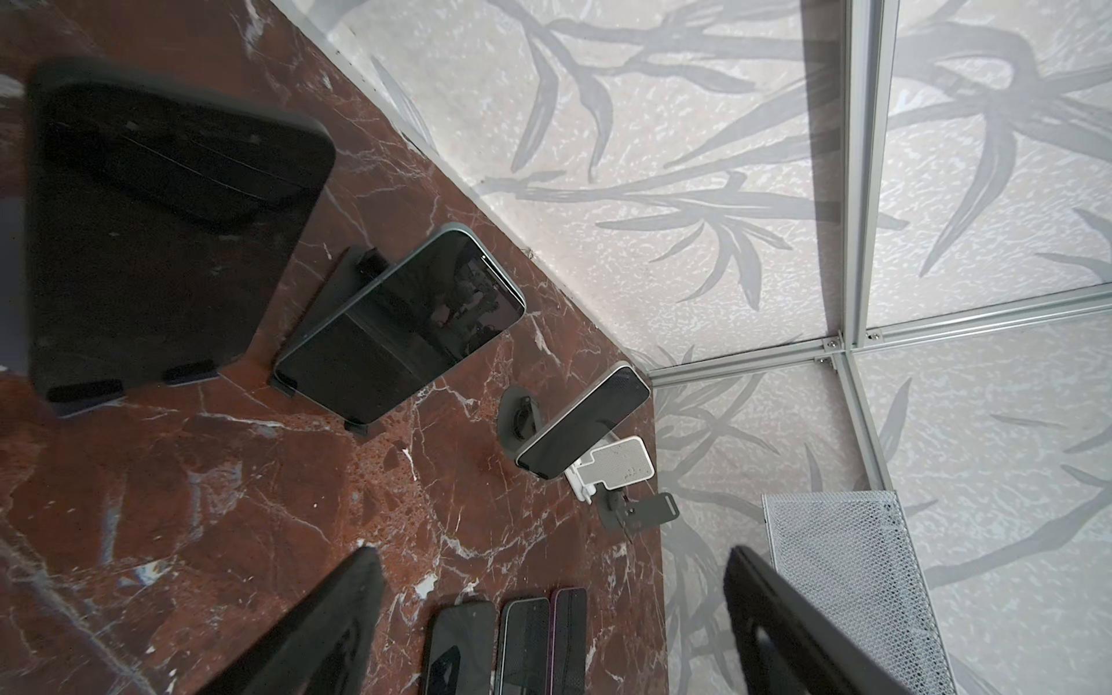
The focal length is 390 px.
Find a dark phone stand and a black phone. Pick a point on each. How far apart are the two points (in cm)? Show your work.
Dark phone stand: at (361, 264), depth: about 30.6 cm
Black phone: at (446, 300), depth: about 22.7 cm
Offset in the image plane: about 9.6 cm
Depth offset = 30.6 - 22.7 = 7.9 cm
Straight-line distance = sqrt(offset in the image plane^2 + depth offset^2) = sqrt(9.6^2 + 7.9^2) = 12.4 cm
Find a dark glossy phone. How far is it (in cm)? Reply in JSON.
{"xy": [461, 640], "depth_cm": 32.2}
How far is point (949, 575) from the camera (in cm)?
57.3
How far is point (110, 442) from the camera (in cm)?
18.7
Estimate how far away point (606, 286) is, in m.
0.660
